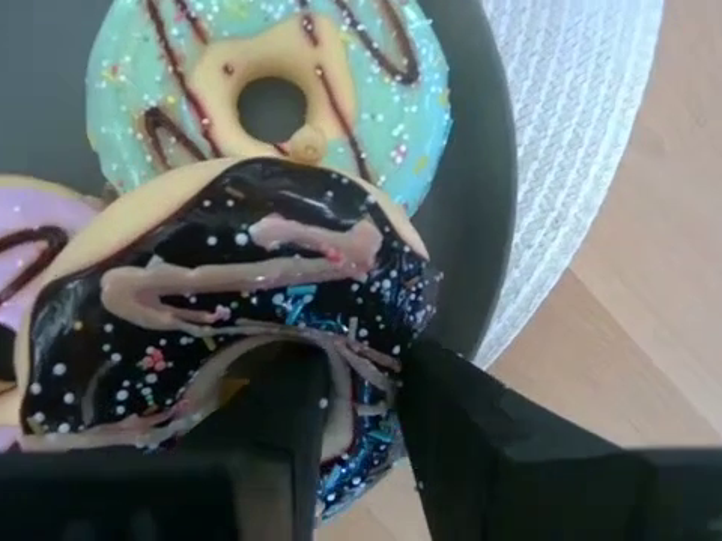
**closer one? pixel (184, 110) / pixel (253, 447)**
pixel (253, 447)

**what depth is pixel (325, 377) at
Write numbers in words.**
nine centimetres

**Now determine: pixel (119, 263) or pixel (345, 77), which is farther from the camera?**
pixel (345, 77)

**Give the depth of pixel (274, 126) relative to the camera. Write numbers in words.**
eleven centimetres

